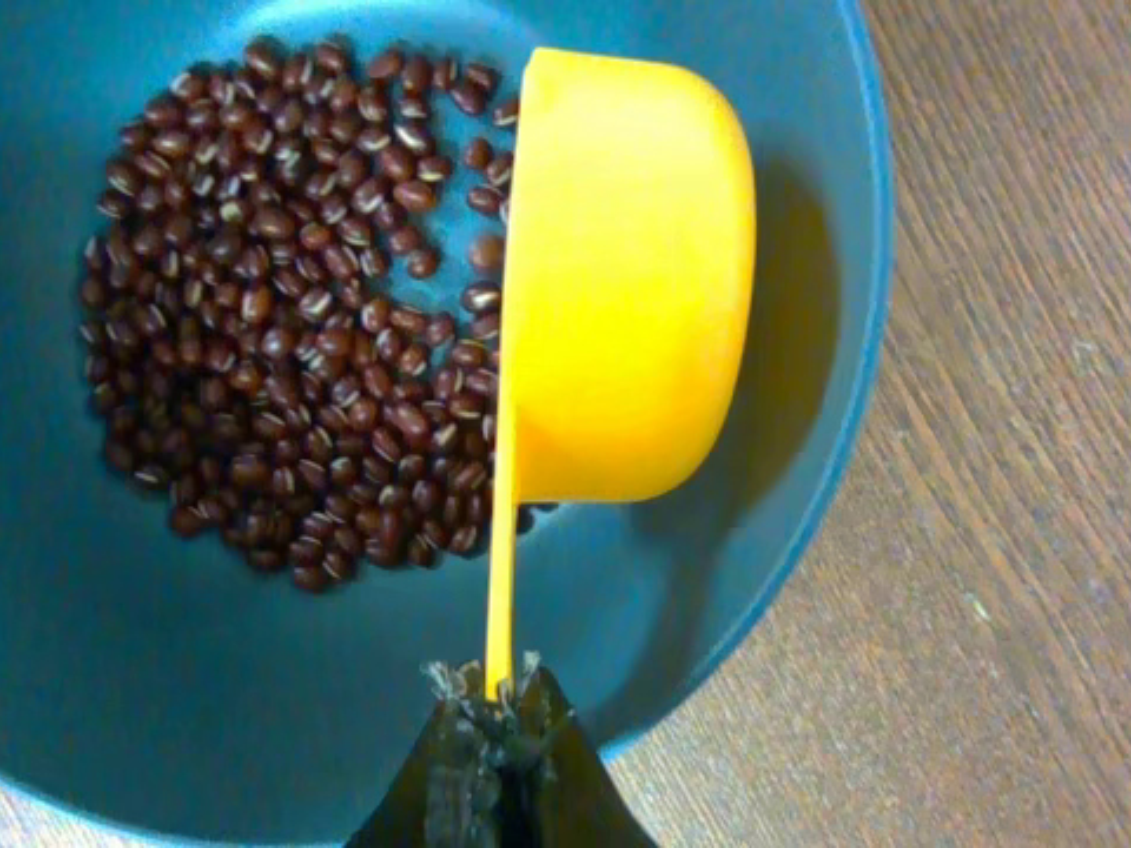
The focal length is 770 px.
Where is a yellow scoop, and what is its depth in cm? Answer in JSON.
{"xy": [632, 187], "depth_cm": 9.5}
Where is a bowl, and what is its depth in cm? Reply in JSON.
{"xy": [199, 703], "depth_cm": 13.4}
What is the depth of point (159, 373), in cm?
16.6
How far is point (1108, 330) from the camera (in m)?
0.189
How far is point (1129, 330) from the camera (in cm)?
18.8
